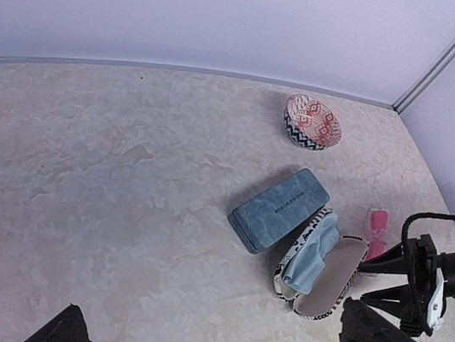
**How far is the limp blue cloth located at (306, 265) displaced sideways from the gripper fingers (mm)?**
Right: 127 millimeters

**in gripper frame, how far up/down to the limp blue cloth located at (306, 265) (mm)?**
Down: 188 millimeters

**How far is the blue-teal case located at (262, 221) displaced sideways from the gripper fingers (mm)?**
Right: 66 millimeters

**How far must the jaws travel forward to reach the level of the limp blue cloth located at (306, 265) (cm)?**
22.3 centimeters

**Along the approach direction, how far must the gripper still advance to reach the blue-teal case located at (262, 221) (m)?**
0.254 meters

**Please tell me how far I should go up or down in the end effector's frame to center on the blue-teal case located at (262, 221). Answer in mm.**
Down: 135 millimeters

